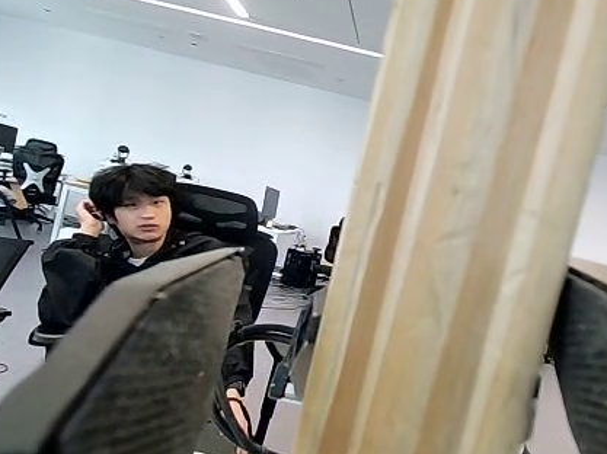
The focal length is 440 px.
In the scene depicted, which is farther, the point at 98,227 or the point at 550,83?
the point at 98,227

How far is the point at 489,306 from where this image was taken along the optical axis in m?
0.075

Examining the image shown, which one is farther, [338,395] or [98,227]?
[98,227]

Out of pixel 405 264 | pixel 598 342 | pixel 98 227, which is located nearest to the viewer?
pixel 598 342

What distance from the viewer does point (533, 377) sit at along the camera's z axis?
7.7 centimetres

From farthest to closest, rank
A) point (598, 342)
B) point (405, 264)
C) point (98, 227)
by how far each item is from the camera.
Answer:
point (98, 227) → point (405, 264) → point (598, 342)

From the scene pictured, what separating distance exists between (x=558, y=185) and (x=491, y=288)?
0.072 ft

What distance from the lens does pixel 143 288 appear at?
0.074m

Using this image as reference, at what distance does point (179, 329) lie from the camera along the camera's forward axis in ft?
0.247

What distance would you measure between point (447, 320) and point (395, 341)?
0.011 metres

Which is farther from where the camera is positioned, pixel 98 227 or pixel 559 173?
pixel 98 227

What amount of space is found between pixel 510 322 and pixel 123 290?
0.065 meters

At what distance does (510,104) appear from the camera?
72 millimetres

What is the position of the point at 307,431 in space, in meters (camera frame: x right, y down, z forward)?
(0.001, 0.042, 0.093)

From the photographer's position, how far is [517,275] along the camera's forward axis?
7.4cm

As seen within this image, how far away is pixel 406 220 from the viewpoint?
0.079 metres

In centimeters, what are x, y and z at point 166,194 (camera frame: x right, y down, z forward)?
(-37.6, -9.2, 131.9)

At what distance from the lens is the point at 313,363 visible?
9.5 centimetres

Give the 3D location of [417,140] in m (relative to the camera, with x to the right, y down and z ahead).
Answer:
(0.021, -0.016, 0.078)

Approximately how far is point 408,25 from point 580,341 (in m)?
0.067

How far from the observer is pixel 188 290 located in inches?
3.07

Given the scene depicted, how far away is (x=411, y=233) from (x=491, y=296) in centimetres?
1.8
